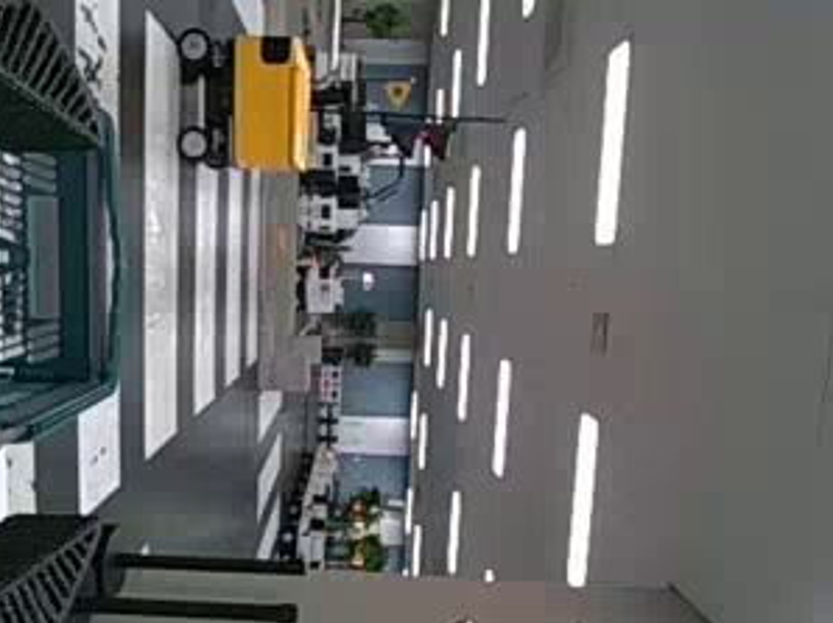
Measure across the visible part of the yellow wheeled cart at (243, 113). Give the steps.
Real span ≈ 69.2 cm
Endpoints: (243, 37), (243, 166)
Span in pixels = 166 - 37 = 129 px
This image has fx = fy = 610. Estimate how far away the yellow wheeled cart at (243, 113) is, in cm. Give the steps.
Distance = focal length * real span / span in pixels = 610 * 69.2 / 129 = 327.2 cm
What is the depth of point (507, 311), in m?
6.508
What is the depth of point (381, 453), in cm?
1291.1
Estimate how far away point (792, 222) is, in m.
2.270
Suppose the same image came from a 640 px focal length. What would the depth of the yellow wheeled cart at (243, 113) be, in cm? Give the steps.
Distance = focal length * real span / span in pixels = 640 * 69.2 / 129 = 343.3 cm
